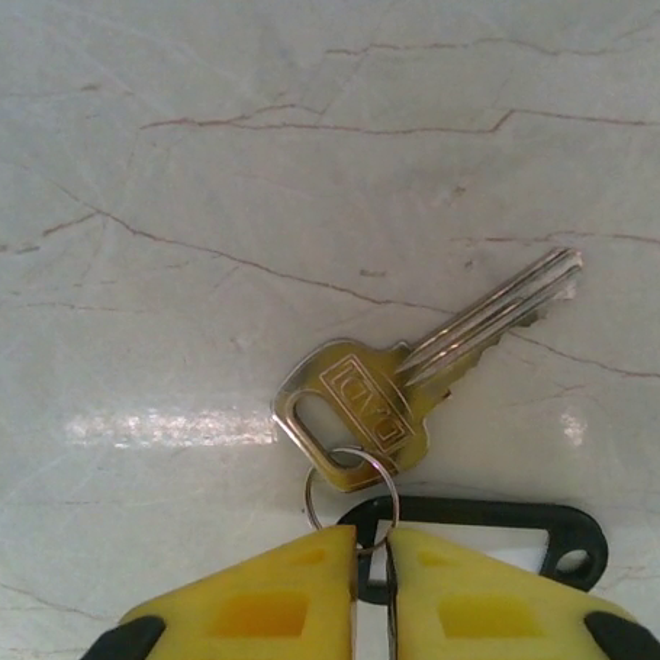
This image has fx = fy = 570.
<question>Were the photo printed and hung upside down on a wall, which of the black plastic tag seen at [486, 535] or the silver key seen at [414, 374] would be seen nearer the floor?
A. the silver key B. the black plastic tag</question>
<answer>A.</answer>
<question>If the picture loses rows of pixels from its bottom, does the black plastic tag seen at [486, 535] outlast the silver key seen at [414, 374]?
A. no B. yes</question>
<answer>A.</answer>
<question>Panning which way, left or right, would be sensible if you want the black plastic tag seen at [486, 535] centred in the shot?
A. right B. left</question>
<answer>A.</answer>
